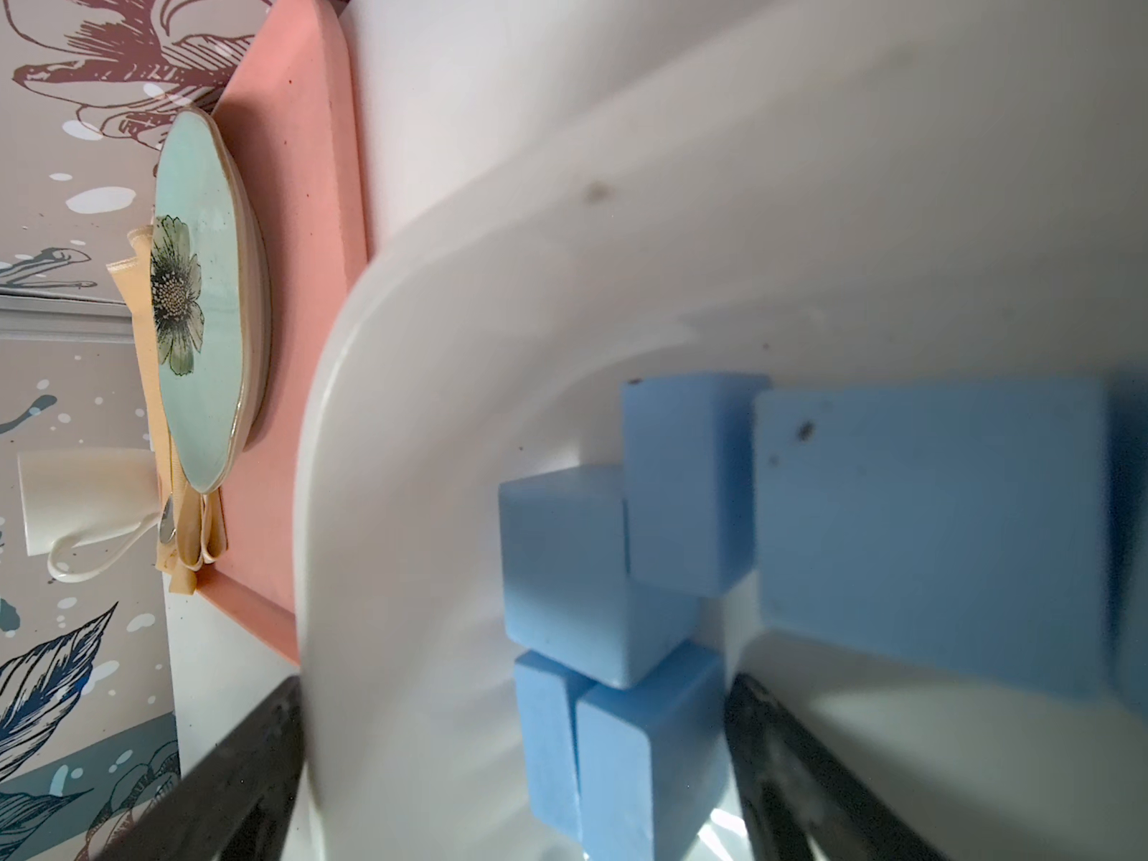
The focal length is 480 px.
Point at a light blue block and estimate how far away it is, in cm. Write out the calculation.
Location: (935, 512)
Endpoints: (930, 385), (934, 666)
Span in pixels = sqrt((934 - 930)**2 + (666 - 385)**2) = 281 px
Physical span ~ 2.8 cm
Depth = focal length * physical span / span in pixels = 480 * 2.8 / 281 = 4.8 cm
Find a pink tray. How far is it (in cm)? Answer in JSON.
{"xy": [285, 109], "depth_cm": 22.3}
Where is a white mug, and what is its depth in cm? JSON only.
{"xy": [89, 491], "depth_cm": 40.9}
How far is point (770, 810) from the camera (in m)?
0.082
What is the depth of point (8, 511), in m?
0.521
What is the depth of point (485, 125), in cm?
13.8
